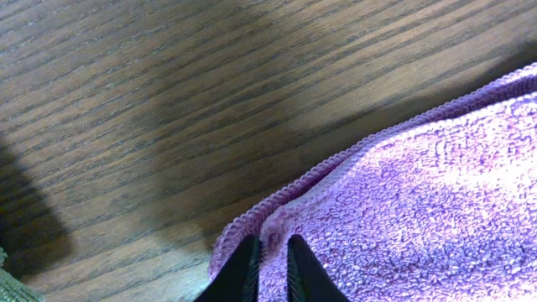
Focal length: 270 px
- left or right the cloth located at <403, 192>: Right.
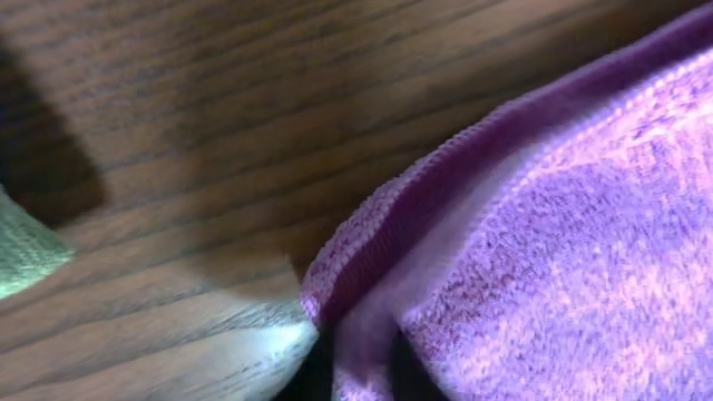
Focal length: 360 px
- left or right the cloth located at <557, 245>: Right.
